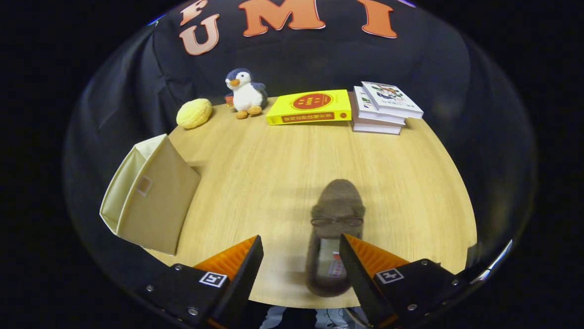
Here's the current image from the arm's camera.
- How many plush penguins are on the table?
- Just one
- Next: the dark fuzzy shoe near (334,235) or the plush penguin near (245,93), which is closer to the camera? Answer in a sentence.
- The dark fuzzy shoe is closest.
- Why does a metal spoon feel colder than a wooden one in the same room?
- Metal conducts heat away from your hand faster than wood does.
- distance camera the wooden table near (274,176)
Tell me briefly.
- About 373 millimeters.
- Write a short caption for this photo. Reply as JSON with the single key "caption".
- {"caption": "A robot gripper reaches over a wooden table with a dark shoe, a soft toy and books"}
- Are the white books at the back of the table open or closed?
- Closed
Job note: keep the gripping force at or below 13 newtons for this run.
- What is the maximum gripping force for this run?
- 13 newtons
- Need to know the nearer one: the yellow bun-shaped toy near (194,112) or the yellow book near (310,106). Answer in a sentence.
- The yellow book is nearer.
